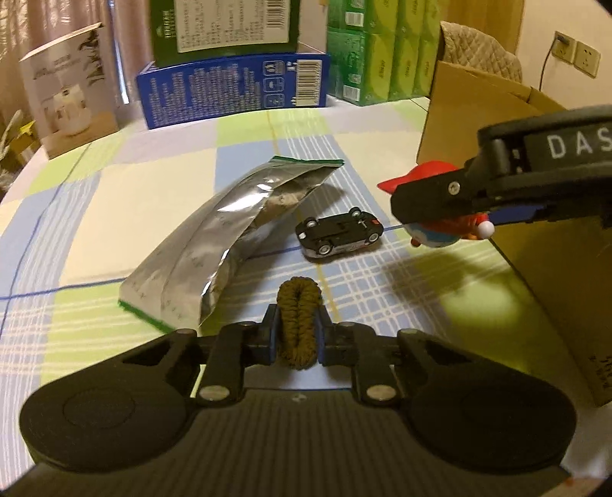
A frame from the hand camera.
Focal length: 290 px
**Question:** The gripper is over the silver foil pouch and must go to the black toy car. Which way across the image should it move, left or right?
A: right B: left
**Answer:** A

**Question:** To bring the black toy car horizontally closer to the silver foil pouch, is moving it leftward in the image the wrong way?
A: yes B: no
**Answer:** B

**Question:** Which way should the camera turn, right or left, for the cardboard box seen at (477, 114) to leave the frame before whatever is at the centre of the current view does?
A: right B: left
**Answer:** B

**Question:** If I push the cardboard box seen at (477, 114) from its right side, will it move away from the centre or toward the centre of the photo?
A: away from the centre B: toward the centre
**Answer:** B

